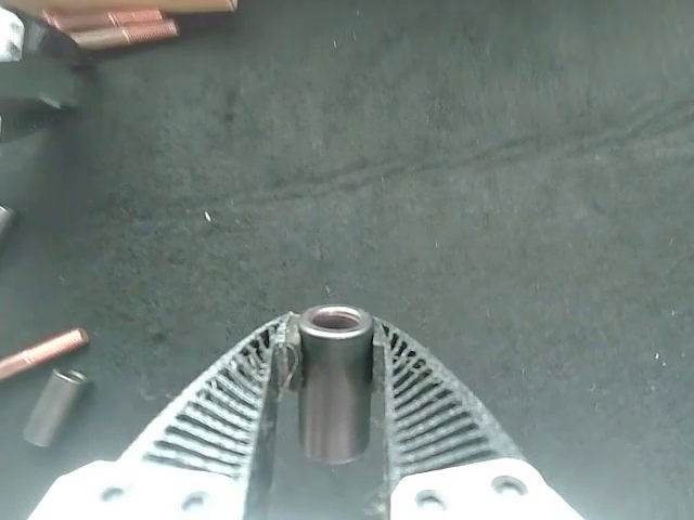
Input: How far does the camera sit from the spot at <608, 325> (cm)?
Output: Around 21.5cm.
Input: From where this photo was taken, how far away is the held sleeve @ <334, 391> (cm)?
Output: Around 12.4cm.
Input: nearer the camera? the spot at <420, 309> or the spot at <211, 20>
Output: The spot at <420, 309> is closer.
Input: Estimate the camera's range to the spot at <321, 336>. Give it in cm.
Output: 12.1cm.
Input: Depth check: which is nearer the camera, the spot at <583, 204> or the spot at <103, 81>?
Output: It's the spot at <583, 204>.
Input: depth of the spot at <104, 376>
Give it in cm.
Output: Maybe 24.7cm.
